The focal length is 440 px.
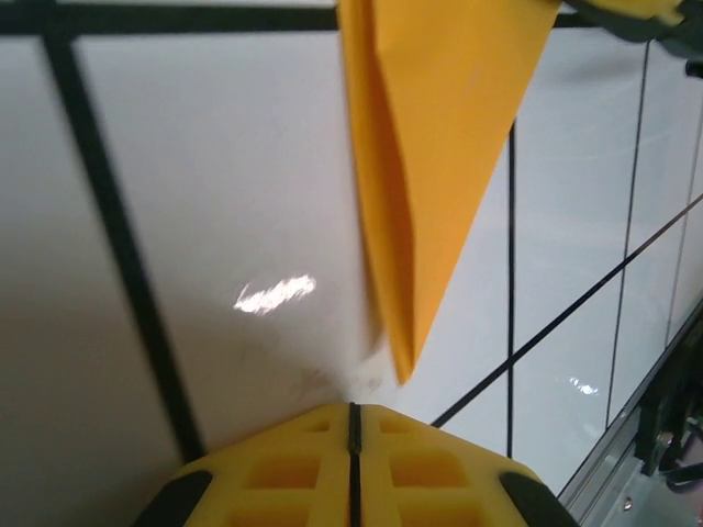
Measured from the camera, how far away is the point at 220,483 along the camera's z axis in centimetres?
6.1

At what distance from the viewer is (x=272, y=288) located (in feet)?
0.252

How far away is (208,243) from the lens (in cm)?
6.7

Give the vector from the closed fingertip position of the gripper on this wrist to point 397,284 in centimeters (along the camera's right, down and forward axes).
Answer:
(0.9, -3.0, 0.1)

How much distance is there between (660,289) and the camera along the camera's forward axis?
0.254 metres

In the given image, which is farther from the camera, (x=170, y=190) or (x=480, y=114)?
(x=480, y=114)

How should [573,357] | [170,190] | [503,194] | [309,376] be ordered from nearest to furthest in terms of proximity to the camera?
[170,190] → [309,376] → [503,194] → [573,357]

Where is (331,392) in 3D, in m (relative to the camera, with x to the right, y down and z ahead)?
(-0.004, 0.027, 0.091)

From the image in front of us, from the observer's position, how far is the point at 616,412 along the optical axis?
0.799ft

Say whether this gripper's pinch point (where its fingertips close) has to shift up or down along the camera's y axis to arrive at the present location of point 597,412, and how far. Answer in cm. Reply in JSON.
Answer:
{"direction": "down", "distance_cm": 4.0}

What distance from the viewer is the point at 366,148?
83 mm

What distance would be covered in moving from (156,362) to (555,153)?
127 millimetres

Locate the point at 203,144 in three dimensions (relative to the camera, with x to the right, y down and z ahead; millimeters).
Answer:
(-21, -18, 64)

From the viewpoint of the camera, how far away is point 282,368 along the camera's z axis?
0.268 feet

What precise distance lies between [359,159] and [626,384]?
24.4cm

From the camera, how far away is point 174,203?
63 millimetres

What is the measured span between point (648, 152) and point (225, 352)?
0.207 metres

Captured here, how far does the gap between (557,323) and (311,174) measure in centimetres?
12.7

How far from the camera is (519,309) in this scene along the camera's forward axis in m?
0.140

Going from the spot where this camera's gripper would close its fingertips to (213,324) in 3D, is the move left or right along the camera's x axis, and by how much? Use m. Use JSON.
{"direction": "left", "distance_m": 0.024}

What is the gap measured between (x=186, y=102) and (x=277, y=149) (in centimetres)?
1.6

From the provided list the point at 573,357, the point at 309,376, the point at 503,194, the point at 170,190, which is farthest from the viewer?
the point at 573,357

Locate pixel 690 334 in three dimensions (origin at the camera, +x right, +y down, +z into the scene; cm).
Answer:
(26.3, 5.3, 33.2)

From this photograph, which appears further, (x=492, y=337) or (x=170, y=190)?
(x=492, y=337)

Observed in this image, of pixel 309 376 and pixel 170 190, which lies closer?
pixel 170 190

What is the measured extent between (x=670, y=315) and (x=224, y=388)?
0.316 meters

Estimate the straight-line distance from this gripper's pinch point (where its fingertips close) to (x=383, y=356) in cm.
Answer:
1.6
